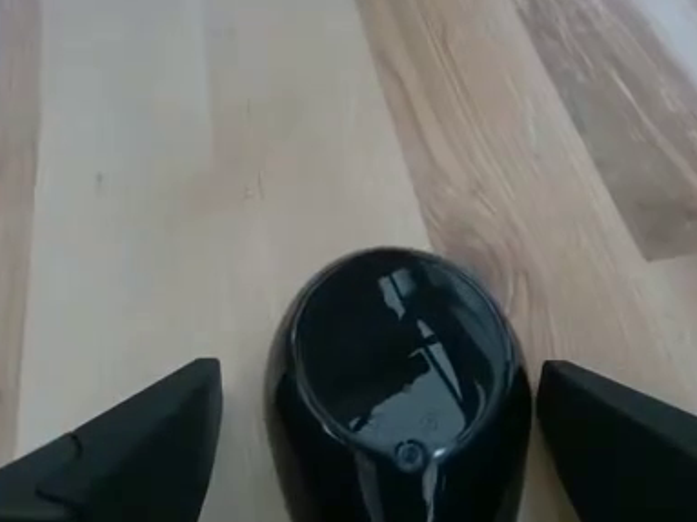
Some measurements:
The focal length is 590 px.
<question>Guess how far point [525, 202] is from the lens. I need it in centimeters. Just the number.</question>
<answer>13.5</answer>
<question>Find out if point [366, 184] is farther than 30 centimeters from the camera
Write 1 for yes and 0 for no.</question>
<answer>0</answer>
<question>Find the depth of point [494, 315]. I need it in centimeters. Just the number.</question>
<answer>10.7</answer>
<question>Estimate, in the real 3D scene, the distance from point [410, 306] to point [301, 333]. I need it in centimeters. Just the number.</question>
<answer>2.0</answer>
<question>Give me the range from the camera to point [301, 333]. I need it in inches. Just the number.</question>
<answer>4.1</answer>
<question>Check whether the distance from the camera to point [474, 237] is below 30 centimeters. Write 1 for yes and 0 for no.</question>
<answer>1</answer>
